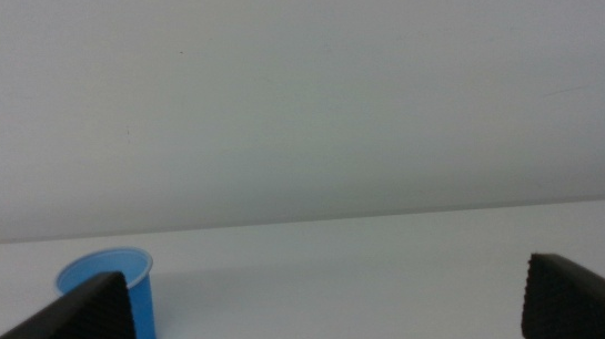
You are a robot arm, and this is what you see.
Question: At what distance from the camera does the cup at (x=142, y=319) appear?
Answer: 37.7 cm

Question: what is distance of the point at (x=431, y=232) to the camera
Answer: 54.4 cm

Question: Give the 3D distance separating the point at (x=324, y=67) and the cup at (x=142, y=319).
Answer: 36.4 cm

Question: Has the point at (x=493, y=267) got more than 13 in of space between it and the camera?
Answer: Yep

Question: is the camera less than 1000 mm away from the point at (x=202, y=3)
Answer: Yep

